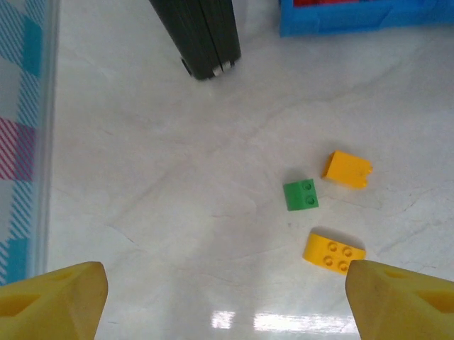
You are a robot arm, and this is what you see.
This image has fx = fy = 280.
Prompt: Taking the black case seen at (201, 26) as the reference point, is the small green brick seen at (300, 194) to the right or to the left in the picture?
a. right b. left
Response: a

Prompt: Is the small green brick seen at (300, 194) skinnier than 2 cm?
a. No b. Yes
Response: a

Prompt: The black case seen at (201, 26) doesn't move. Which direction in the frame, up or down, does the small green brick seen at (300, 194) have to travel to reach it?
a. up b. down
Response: a

